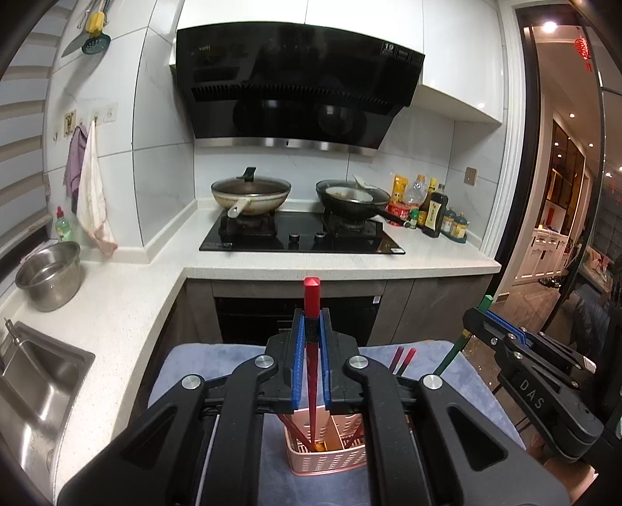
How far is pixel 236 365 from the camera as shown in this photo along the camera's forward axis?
44.6cm

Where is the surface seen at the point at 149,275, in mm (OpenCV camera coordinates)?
(-480, 67, 593)

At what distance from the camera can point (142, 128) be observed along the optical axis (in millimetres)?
510

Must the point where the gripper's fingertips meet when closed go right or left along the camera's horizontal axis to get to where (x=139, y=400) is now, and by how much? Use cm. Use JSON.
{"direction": "left", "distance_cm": 33.9}

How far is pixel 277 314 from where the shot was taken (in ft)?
2.672

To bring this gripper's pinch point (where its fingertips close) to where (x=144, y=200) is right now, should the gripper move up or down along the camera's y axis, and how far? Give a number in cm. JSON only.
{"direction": "up", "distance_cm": 19.9}

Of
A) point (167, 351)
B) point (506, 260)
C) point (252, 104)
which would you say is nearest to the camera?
point (167, 351)

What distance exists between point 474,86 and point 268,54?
0.871 m

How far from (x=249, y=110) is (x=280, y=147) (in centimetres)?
27.2

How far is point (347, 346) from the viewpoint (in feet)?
0.298

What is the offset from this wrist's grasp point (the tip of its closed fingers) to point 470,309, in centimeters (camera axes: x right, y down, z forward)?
(12.6, 1.0, 2.3)

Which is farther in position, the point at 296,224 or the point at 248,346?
the point at 296,224

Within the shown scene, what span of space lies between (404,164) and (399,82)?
0.587m

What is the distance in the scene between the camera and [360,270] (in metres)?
0.761

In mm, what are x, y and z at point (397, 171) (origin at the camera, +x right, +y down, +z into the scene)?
(484, -456, 1237)

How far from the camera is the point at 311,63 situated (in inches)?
25.11

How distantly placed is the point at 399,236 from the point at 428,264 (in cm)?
25.8

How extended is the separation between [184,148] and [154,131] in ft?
1.043

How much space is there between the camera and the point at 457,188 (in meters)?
1.195

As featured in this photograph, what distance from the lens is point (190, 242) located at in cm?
81.0

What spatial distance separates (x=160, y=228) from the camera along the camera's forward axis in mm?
753

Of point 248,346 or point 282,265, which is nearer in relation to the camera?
point 248,346

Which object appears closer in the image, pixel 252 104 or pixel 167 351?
pixel 167 351

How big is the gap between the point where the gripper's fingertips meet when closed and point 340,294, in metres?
0.695

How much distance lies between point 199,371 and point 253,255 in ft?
1.398

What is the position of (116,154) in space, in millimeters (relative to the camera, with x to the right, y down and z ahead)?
(-565, -284, 478)

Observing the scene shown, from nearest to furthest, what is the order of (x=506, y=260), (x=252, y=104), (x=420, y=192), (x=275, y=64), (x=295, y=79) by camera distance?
(x=275, y=64) → (x=295, y=79) → (x=252, y=104) → (x=506, y=260) → (x=420, y=192)
